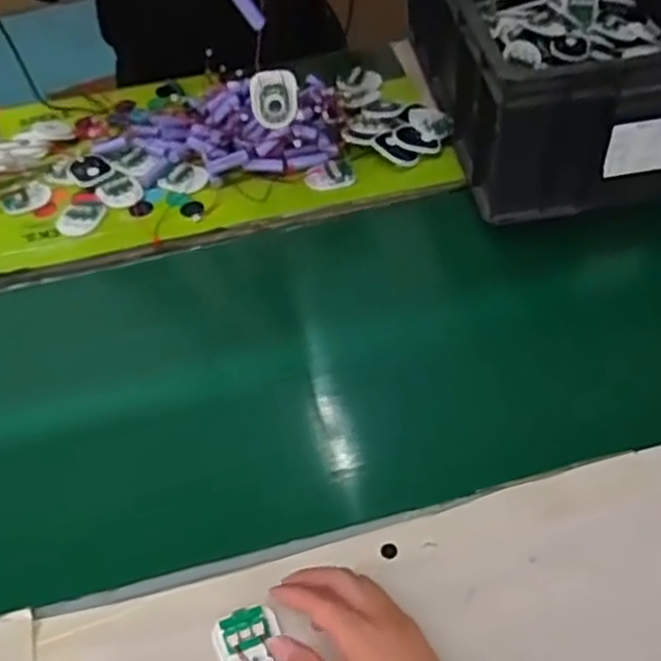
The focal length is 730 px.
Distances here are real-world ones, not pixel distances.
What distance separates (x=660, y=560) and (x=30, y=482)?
0.67 meters

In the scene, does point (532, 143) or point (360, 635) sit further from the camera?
point (532, 143)

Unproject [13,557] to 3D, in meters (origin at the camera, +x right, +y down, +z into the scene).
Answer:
(-0.341, 0.247, 0.761)

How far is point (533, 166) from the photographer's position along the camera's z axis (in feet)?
2.64

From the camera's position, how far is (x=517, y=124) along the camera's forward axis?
2.525 ft

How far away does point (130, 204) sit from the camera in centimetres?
92.9

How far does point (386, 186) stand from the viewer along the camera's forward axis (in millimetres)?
924

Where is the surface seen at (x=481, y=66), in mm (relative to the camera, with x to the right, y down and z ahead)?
(151, -253, 779)

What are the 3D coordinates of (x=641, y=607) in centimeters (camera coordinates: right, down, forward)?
(24.5, 21.8, 53.4)

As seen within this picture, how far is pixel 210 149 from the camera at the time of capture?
0.96 meters

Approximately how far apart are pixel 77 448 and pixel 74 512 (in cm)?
8.7

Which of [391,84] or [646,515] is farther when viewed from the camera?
[391,84]

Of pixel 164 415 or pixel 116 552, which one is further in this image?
pixel 164 415

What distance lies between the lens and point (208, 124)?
0.98m

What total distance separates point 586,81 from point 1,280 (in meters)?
0.66

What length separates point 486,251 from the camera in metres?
1.04

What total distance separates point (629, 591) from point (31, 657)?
0.47m

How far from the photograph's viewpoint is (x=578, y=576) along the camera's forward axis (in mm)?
553

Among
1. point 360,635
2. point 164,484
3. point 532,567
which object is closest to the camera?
point 360,635

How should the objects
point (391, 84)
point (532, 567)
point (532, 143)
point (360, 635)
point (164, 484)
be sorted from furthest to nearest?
point (391, 84)
point (164, 484)
point (532, 143)
point (532, 567)
point (360, 635)

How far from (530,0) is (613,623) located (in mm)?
891

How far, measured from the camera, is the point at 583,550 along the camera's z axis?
567 millimetres

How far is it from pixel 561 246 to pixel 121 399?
0.61 metres
